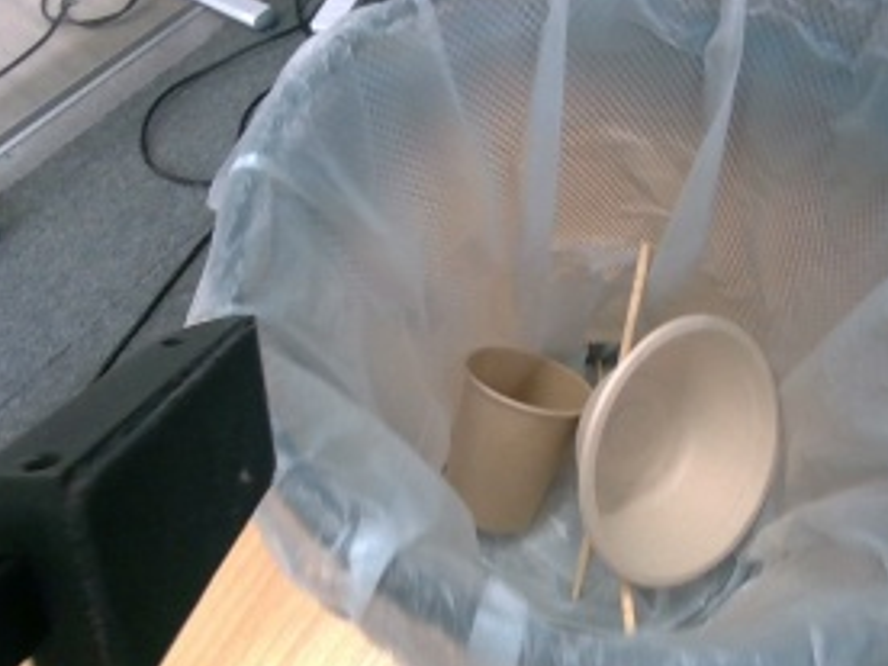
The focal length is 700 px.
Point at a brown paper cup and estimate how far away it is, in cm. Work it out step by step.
Location: (513, 435)
Endpoints: (488, 533), (533, 355)
Apparent span = sqrt((533 - 488)**2 + (533 - 355)**2) = 184 px
Actual span ~ 9.8 cm
Distance = focal length * actual span / apparent span = 700 * 9.8 / 184 = 37.3 cm
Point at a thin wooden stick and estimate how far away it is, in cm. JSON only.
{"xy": [638, 294], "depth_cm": 36.5}
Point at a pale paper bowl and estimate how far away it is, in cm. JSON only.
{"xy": [680, 448], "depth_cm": 35.1}
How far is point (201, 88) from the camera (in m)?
1.496
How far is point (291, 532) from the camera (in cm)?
14.4
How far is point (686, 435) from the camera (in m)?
0.349
